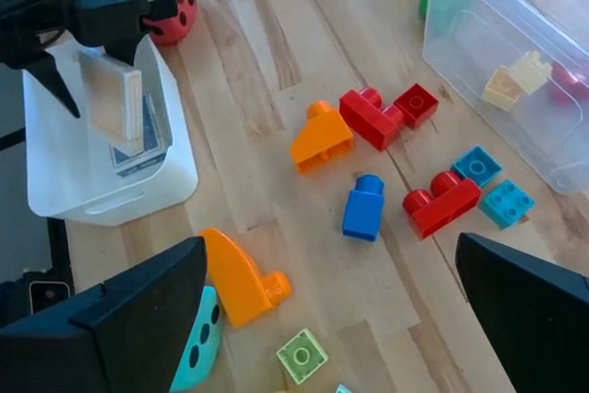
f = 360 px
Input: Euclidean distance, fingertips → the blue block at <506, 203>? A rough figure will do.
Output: Roughly 271 mm.
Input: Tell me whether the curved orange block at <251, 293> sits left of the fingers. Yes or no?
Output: Yes.
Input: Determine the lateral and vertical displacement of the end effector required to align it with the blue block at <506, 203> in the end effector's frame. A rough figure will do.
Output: The sideways and vertical offset from the gripper's axis to the blue block at <506, 203> is 170 mm right and 63 mm down.
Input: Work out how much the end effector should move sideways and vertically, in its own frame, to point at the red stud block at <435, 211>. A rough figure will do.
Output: In the gripper frame, pointing the fingers straight at the red stud block at <435, 211> calls for a shift of 103 mm right and 67 mm down.
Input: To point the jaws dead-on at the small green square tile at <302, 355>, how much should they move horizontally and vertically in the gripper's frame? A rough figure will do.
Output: Move 14 mm left and 179 mm down to align with the small green square tile at <302, 355>.
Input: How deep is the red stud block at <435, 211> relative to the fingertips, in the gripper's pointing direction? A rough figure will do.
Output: About 192 mm.
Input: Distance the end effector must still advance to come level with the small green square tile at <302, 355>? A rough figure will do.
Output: 141 mm.
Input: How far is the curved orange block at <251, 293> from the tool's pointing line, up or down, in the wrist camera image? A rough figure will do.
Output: I'd say 136 mm down.
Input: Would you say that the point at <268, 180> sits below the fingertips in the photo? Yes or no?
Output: No.
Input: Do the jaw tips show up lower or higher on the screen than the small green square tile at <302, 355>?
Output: In the image, the jaw tips appear higher than the small green square tile at <302, 355>.
